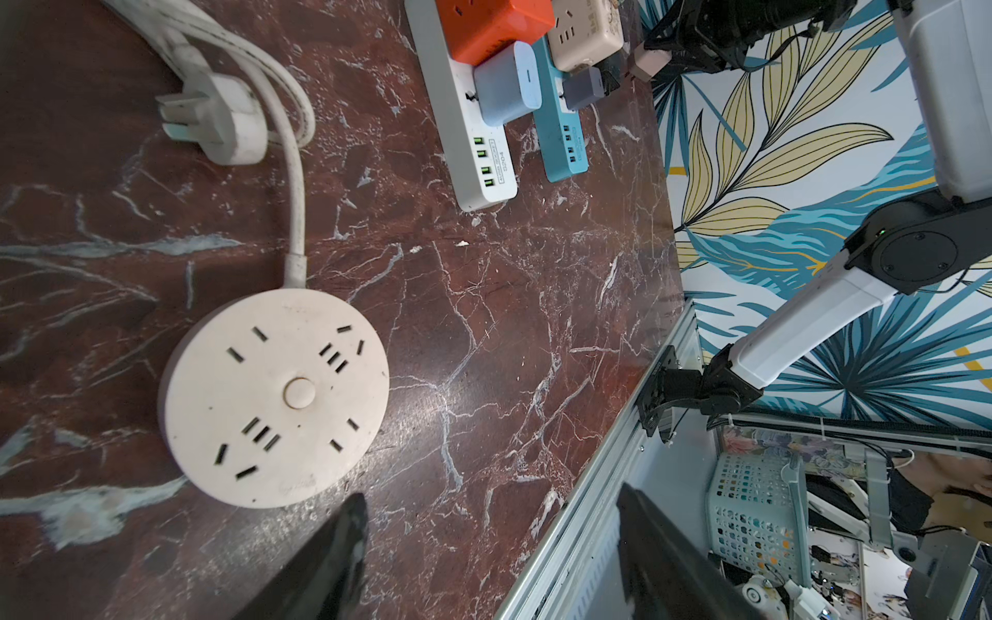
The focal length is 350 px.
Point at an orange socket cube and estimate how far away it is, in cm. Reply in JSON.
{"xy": [483, 24], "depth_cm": 23.7}
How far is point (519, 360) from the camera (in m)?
0.35
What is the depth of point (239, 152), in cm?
16.1
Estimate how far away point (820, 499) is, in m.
0.84
